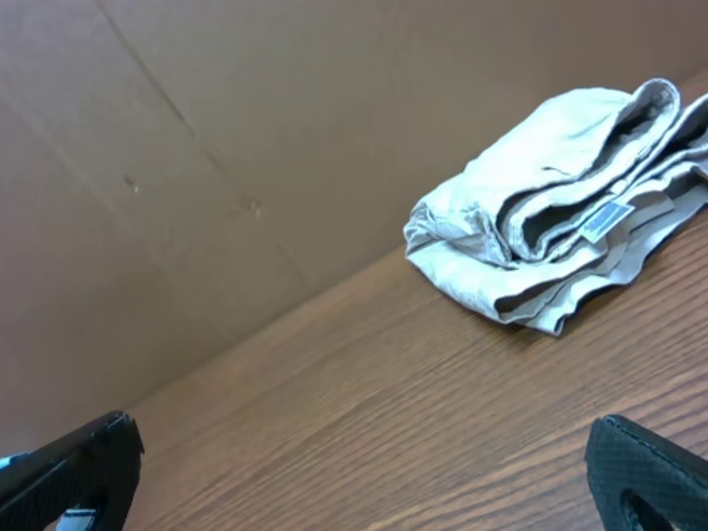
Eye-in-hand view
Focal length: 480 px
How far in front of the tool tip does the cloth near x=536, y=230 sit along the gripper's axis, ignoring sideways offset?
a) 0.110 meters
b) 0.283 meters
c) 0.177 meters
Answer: b)
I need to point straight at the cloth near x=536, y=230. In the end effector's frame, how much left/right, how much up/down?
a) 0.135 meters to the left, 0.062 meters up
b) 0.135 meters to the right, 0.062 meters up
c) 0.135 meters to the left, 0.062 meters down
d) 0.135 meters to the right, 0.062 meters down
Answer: d)
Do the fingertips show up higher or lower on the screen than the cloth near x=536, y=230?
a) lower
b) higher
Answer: a)
